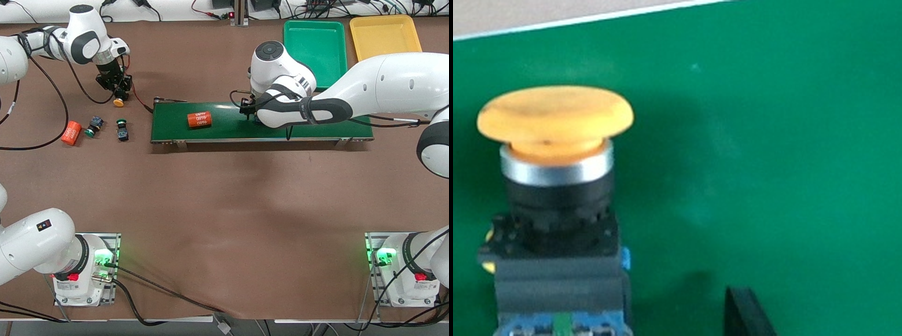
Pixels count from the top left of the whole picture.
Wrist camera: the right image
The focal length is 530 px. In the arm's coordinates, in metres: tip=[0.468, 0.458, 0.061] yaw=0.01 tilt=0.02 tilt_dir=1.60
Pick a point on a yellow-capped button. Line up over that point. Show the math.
Yellow-capped button: at (556, 230)
Spot straight below the gripper: (578, 302)
Offset right in the picture ≈ -0.003 m
Offset up in the picture ≈ 0.032 m
Picture right, in the arm's axes = (cos(yaw), sin(yaw)) = (cos(0.01), sin(0.01)) = (1.000, 0.010)
Picture up, in the arm's axes = (-sin(yaw), cos(yaw)) = (-0.010, 1.000)
Move = offset right × picture right + offset up × picture up = -0.003 × (1.000, 0.010) + 0.032 × (-0.010, 1.000) = (-0.003, 0.032) m
Target = tip + move = (0.468, 0.458) + (-0.003, 0.032) = (0.465, 0.490) m
Distance to move = √((-0.003)² + 0.032²) = 0.032 m
Already lined up (within 0.02 m)? 0.032 ≥ 0.02, so no
